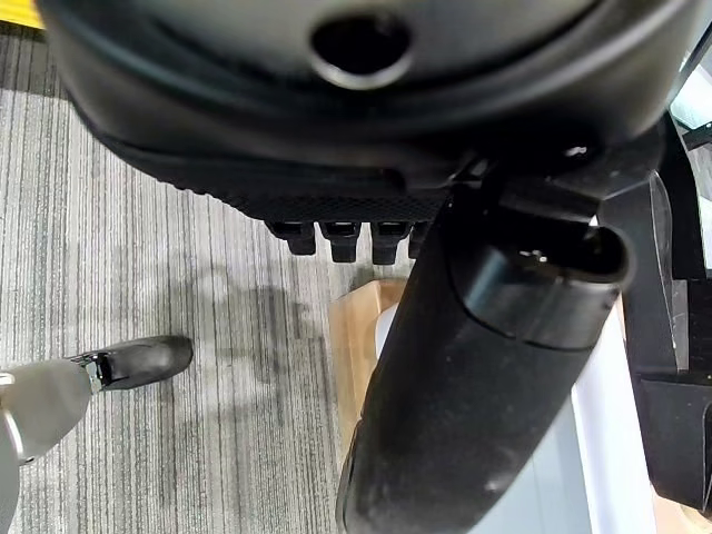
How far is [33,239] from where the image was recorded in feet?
1.602

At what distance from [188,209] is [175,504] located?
1.492 feet

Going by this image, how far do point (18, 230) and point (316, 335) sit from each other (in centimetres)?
46.6

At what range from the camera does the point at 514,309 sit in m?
0.061

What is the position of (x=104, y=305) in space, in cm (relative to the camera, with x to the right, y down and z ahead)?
(-40.8, 3.4, 50.6)

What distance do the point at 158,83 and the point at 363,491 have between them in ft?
0.310

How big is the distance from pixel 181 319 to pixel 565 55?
23.58 inches

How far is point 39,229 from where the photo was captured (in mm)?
493

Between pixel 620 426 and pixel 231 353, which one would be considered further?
pixel 231 353

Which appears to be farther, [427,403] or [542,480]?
[542,480]

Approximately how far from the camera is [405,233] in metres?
0.141

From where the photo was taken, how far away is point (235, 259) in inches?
22.65

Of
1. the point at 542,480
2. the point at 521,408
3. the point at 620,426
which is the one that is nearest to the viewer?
the point at 521,408

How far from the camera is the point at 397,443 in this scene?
0.079 metres

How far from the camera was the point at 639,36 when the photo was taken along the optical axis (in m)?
0.042

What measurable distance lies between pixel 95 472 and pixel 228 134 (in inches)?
24.81

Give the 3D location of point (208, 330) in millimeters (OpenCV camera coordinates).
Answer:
(-269, 78, 545)

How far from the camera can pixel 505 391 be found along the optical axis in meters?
0.068

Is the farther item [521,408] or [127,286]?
[127,286]

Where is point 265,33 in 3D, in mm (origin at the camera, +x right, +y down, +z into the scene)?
(-14, -32, 43)

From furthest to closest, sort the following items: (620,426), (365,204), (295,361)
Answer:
(295,361), (620,426), (365,204)

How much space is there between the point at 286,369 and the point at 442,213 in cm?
55.6

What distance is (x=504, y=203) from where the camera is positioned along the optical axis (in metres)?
0.062
